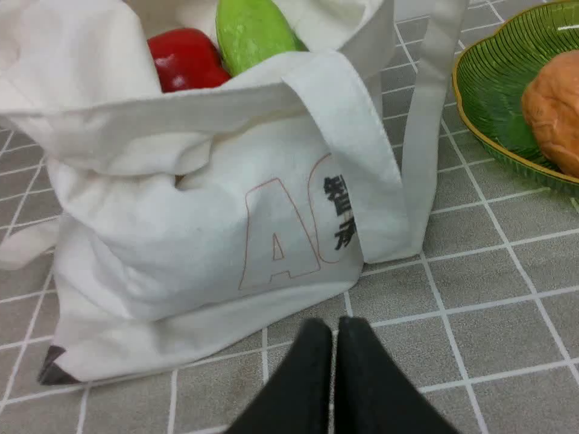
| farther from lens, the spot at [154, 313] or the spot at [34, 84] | spot at [154, 313] |
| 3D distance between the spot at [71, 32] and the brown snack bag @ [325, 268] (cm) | Not found |
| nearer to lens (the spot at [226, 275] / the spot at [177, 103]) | spot at [177, 103] |
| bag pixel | [204, 229] |
